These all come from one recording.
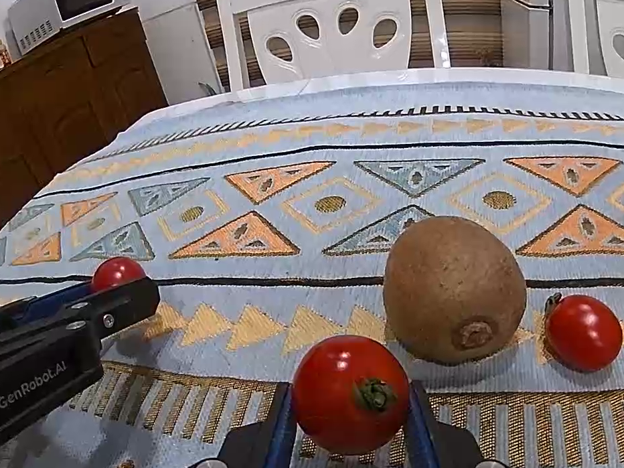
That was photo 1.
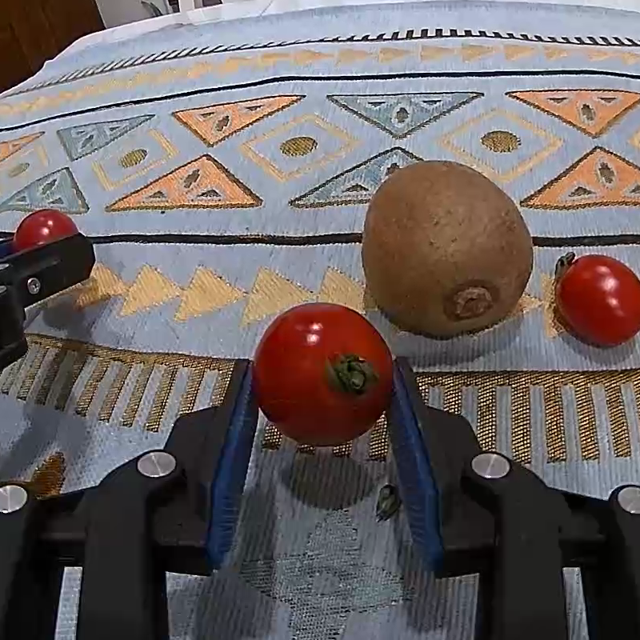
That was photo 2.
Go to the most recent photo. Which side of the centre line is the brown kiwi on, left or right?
Right
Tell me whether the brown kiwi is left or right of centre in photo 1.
Right
